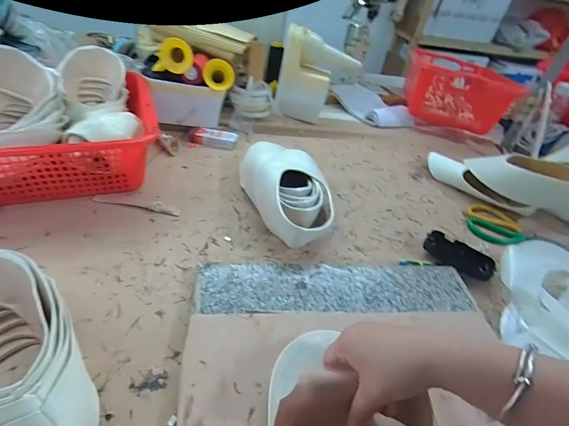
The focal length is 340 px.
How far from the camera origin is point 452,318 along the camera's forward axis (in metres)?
0.457

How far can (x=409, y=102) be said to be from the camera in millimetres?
915

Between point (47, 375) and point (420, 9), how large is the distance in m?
2.139

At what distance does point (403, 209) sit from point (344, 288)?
0.269 m

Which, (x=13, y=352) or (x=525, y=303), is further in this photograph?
(x=525, y=303)

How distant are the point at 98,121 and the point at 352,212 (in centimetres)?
45.4

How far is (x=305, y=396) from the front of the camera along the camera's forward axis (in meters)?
0.300

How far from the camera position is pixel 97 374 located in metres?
0.358

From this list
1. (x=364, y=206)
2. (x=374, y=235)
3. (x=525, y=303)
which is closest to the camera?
(x=525, y=303)

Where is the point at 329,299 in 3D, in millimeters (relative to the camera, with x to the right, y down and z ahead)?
(60, 116, 455)

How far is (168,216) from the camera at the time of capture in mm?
561

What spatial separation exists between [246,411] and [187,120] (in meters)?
0.605

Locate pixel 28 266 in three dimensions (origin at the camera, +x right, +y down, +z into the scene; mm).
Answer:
(-286, 60, 370)

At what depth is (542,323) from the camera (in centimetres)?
44.6

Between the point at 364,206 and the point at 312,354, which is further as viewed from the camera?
the point at 364,206

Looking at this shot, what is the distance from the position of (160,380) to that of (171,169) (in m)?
0.414

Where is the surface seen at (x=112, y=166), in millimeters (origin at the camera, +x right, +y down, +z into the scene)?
(-274, -74, 529)

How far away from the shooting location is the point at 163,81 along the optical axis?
0.692 m

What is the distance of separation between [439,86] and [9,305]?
3.026ft

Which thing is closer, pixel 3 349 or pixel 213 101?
pixel 3 349

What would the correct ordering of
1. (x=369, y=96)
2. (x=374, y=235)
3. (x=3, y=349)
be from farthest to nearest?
(x=369, y=96)
(x=374, y=235)
(x=3, y=349)

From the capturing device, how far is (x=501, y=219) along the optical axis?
2.189ft

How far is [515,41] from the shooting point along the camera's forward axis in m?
1.976
